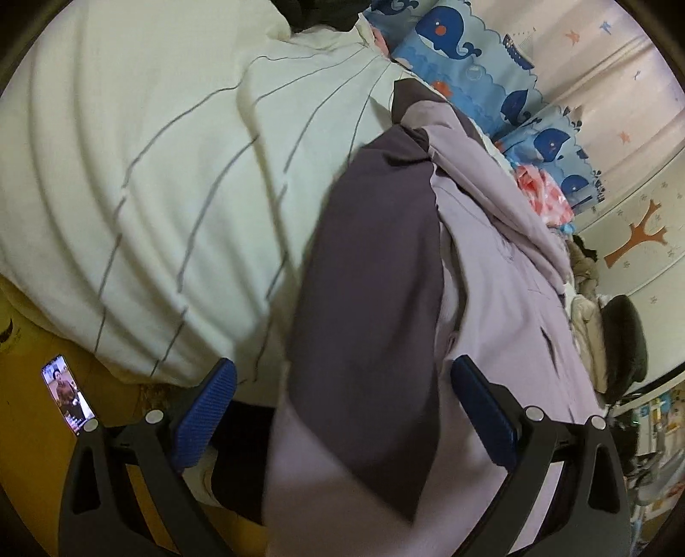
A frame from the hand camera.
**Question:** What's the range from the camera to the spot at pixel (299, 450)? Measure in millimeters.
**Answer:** 86 mm.

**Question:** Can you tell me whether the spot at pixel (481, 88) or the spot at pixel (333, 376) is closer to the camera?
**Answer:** The spot at pixel (333, 376).

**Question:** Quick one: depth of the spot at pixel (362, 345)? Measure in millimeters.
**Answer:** 115 mm.

